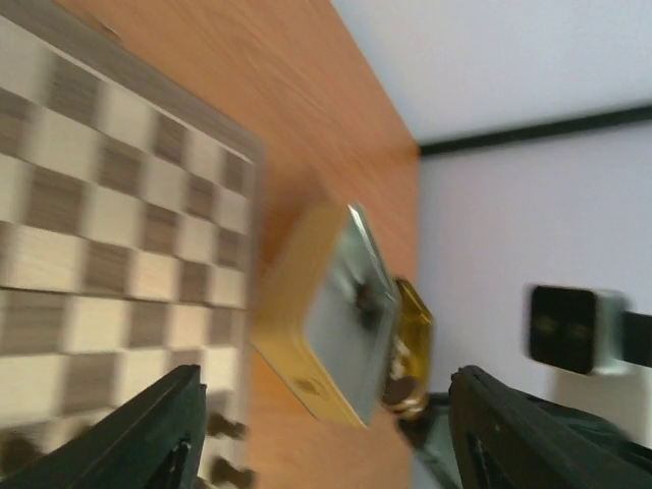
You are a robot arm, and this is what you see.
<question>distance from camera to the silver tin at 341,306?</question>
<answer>Approx. 0.503m.</answer>
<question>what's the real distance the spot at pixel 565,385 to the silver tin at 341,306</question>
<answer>Approx. 0.322m.</answer>
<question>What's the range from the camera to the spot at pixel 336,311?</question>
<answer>Approx. 0.491m.</answer>
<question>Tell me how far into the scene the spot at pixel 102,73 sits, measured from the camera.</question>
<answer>Approx. 0.218m.</answer>
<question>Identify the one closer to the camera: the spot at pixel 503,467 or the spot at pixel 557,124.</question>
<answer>The spot at pixel 503,467.</answer>
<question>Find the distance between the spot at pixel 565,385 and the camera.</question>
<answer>Approx. 0.196m.</answer>
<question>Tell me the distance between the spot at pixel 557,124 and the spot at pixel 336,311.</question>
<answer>Approx. 0.633m.</answer>
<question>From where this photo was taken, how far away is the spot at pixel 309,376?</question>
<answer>Approx. 0.371m.</answer>
